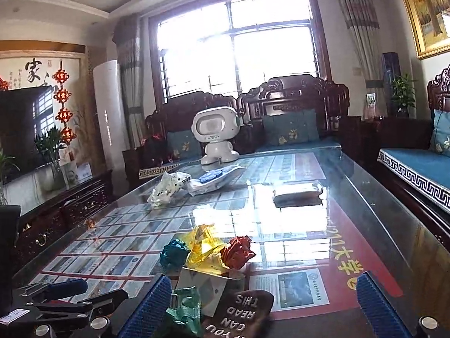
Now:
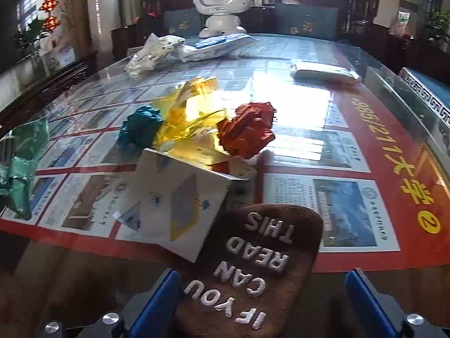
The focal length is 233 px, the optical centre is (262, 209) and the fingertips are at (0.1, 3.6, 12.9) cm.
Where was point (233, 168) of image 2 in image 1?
[231, 274]
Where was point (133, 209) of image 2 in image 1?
[180, 297]
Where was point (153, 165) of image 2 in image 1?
[188, 276]
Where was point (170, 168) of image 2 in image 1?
[197, 276]
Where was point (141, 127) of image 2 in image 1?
[174, 253]
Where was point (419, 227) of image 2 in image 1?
[347, 288]
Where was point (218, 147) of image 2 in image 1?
[222, 264]
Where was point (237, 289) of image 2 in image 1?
[232, 328]
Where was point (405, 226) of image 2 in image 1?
[336, 289]
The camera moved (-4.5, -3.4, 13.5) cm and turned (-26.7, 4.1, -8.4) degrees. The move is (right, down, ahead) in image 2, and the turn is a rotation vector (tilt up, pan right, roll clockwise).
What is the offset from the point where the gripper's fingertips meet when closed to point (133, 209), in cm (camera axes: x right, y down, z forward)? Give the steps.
In image 1: (180, 297)
Lens distortion: too large to triangulate
Depth by eye: about 13.5 cm
Right of the camera: about -8.4 cm
Down from the camera: about 0.0 cm
From the fingertips = (right, down, depth) - fingertips = (-8.4, 0.0, 13.5) - (0.1, 3.6, 12.9) = (-8.5, -3.6, 0.6) cm
If I closed now, would that point be between the fingertips? no
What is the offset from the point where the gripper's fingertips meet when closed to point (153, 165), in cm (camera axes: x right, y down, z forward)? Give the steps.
In image 1: (188, 276)
Lens distortion: large, but it has little effect on this depth
Corrected for the turn = (188, 276) rotated by (26.7, -4.1, 8.4) degrees = (169, 153)
Parallax in x = 169 - 153 = 16 px
Pixels from centre = 169 - 262 = -93 px
Depth = (focal length * move right - pixels from centre * move ahead) / parallax = (233 * (-4.5) - (-93) * 13.5) / 16 = (-1048.5 - (-1255.5)) / 16 = 207 / 16 = 12.9 cm
Right of the camera: about -6.7 cm
Down from the camera: about -2.7 cm
From the fingertips = (right, down, depth) - fingertips = (-6.7, -2.7, 12.9) - (0.1, 3.6, 12.9) = (-6.8, -6.3, 0.0) cm
If I closed now, would that point be between the fingertips? no
